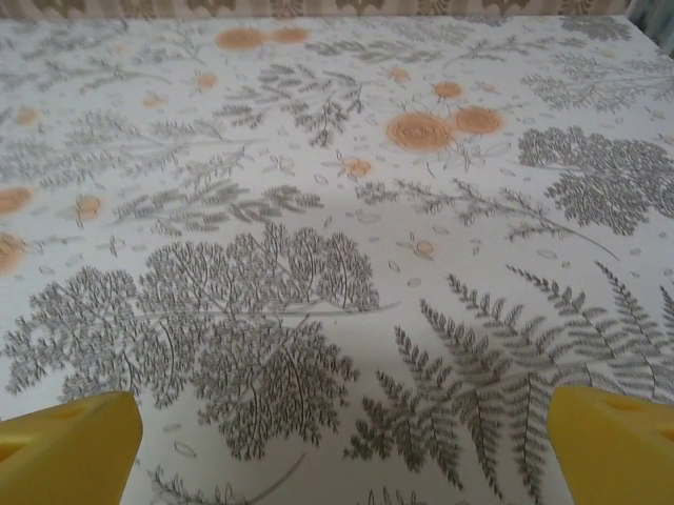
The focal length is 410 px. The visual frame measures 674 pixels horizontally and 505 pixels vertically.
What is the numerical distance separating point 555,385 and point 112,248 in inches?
8.06

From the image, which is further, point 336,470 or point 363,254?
point 363,254

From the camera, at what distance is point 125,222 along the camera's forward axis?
20.9cm

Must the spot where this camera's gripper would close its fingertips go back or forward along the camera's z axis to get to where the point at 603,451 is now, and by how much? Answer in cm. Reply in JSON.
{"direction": "back", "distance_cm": 1.7}

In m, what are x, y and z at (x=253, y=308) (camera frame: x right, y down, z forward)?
(-0.037, 0.024, 0.178)

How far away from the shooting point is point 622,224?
210 millimetres

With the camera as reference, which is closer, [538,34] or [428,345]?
[428,345]

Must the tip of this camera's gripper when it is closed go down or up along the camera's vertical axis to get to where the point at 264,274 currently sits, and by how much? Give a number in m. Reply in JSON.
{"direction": "up", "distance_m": 0.026}

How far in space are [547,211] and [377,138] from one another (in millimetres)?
106

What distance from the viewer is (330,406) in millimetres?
152

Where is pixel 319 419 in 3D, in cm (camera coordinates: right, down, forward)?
(-0.7, 6.1, 14.9)

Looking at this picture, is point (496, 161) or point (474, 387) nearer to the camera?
point (474, 387)

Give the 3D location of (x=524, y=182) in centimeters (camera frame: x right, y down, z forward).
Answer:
(10.4, -3.9, 22.9)

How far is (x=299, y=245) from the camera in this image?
0.200 meters

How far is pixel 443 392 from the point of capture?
155 millimetres

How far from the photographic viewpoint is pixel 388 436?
14.6 centimetres

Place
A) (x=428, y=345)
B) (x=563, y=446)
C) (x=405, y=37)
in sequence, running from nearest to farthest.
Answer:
(x=563, y=446)
(x=428, y=345)
(x=405, y=37)

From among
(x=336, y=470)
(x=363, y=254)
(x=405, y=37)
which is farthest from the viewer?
(x=405, y=37)

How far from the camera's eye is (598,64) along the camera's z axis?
0.313 meters

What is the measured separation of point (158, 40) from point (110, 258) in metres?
0.228

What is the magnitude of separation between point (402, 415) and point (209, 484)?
0.071 metres

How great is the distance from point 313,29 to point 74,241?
10.17 inches

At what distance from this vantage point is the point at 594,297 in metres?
0.182

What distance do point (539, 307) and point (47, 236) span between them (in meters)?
0.236

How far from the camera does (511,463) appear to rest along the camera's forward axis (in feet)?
0.461

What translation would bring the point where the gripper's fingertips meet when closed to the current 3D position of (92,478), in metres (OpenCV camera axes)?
(-0.048, 0.008, -0.016)

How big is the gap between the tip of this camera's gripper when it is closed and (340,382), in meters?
0.066
